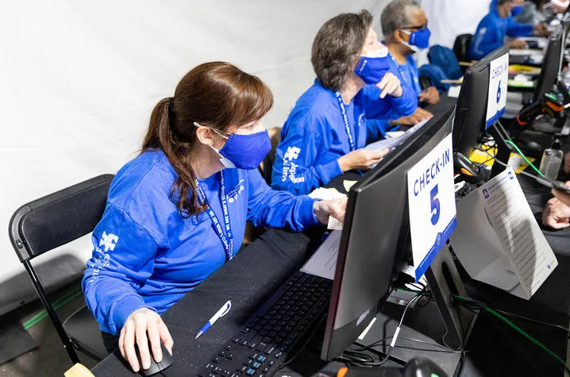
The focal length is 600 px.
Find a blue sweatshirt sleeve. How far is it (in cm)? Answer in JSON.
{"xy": [117, 268], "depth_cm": 137.5}
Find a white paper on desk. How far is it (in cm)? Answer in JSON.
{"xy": [502, 237], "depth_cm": 137.6}
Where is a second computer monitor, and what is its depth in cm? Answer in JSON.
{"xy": [375, 238], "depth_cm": 101.9}
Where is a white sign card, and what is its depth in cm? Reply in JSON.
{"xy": [431, 204], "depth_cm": 111.4}
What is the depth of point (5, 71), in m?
2.021
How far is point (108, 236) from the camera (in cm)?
137.0
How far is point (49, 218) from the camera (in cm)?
170.3
